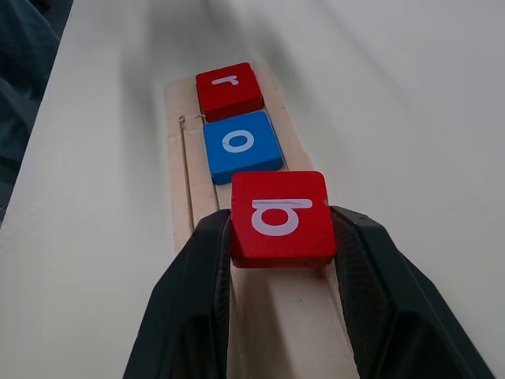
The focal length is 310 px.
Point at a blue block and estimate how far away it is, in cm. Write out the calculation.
Position in the image: (241, 142)
Edge pixels: (208, 155), (275, 138)
Apparent span = sqrt((275 - 208)**2 + (155 - 138)**2) = 69 px
Physical span ~ 2.8 cm
Depth = focal length * physical span / apparent span = 310 * 2.8 / 69 = 12.6 cm
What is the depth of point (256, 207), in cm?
9.8
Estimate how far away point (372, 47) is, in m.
0.179
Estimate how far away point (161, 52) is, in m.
0.206
